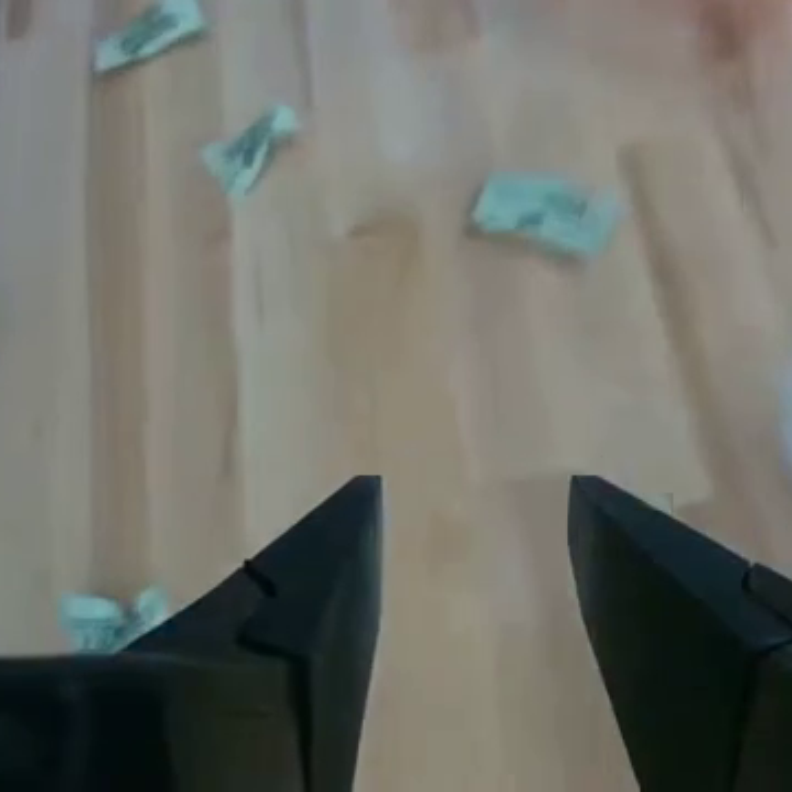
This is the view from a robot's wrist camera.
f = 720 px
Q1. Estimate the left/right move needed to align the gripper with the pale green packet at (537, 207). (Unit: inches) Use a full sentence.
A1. To be in line with the pale green packet at (537, 207), the fingertips should slide 1.5 in to the right.

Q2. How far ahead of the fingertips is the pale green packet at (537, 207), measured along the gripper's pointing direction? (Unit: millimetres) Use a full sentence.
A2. The remaining forward travel before the fingers are even with the pale green packet at (537, 207) is 217 mm.

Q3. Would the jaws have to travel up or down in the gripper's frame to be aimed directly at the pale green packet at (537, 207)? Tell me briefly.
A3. Go up.

